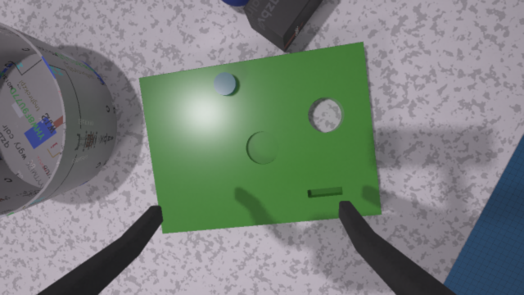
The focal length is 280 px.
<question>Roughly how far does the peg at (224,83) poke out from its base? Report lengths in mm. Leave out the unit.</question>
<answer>7</answer>
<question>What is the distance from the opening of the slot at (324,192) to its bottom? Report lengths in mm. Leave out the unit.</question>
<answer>8</answer>
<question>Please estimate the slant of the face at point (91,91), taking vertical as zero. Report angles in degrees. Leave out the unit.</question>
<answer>6</answer>
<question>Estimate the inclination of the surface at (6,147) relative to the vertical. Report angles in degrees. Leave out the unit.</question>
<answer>90</answer>
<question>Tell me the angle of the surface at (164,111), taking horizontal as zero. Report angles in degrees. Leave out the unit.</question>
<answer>0</answer>
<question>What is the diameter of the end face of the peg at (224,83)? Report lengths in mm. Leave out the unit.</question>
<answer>17</answer>
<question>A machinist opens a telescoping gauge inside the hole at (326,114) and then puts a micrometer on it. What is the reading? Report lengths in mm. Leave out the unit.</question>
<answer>26</answer>
